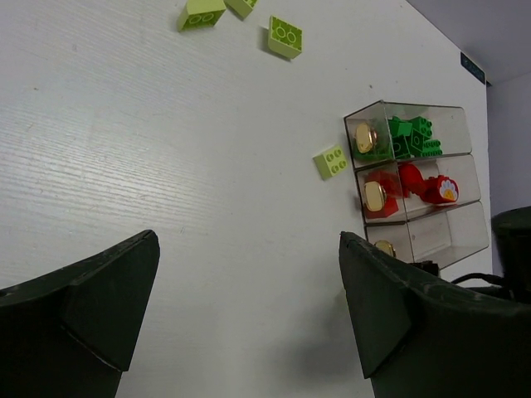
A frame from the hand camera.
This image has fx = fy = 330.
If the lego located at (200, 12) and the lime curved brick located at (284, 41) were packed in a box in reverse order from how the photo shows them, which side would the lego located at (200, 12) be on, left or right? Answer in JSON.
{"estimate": "right"}
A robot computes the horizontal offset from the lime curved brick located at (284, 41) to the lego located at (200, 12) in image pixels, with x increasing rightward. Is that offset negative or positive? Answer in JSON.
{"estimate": "negative"}
